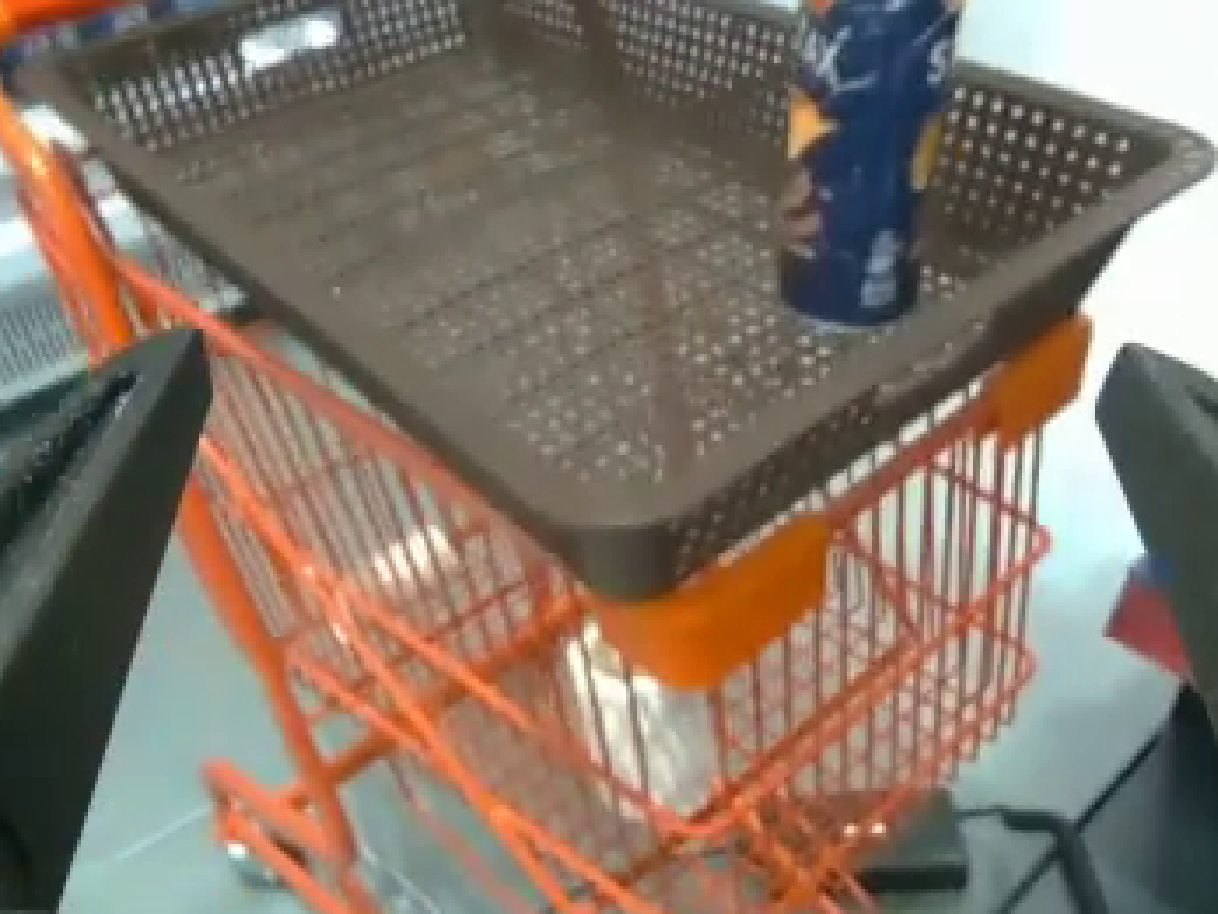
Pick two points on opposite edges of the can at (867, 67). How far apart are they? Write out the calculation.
True size ≈ 5.6 cm
Endpoints: (801, 56), (945, 81)
Size in pixels = sqrt((945 - 801)^2 + (81 - 56)^2) = 146 px
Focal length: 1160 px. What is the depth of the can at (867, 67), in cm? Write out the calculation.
Distance = focal length * true size / size in pixels = 1160 * 5.6 / 146 = 44.5 cm
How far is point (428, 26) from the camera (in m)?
0.78
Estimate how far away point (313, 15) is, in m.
0.73
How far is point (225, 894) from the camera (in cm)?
115.8
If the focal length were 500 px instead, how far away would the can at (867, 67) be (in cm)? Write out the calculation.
Distance = focal length * true size / size in pixels = 500 * 5.6 / 146 = 19.2 cm
